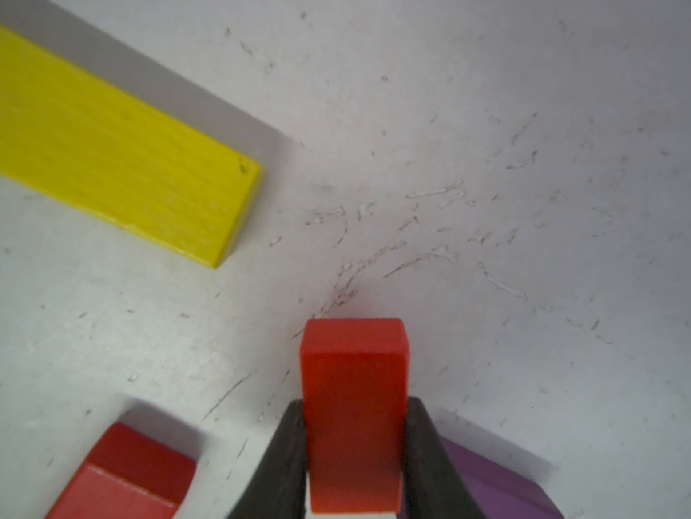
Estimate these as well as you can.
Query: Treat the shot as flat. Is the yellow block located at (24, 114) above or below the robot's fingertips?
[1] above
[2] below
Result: 1
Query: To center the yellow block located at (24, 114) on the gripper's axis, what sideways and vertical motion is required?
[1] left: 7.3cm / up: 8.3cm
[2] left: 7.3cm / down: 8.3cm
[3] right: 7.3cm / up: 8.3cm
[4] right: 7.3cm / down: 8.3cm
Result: 1
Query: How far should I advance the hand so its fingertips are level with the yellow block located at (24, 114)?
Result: 0.8cm
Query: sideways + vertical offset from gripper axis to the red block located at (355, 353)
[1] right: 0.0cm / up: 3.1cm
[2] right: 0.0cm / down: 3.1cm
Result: 1
